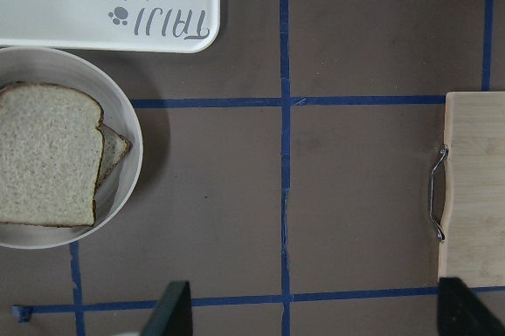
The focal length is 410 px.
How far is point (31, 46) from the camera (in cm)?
40.0
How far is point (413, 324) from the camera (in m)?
0.51
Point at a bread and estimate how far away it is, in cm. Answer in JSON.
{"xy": [51, 137], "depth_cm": 40.7}
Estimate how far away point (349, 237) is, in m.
0.49
